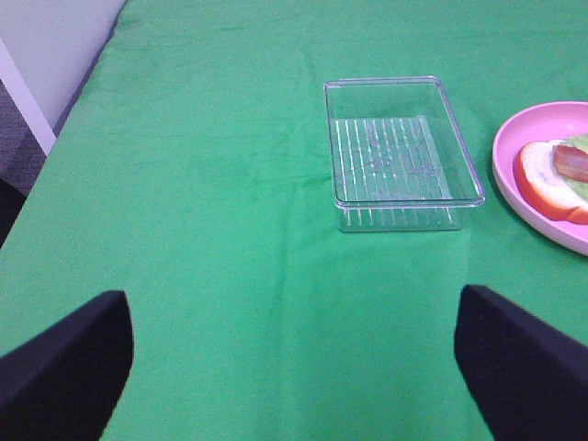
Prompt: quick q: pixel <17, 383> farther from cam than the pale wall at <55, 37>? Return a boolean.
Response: False

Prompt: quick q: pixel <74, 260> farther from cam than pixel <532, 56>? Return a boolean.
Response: False

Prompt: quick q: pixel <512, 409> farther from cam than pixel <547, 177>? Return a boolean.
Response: False

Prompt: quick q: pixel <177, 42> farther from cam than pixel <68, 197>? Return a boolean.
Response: True

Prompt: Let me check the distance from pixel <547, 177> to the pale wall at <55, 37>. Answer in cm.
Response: ~59.4cm.

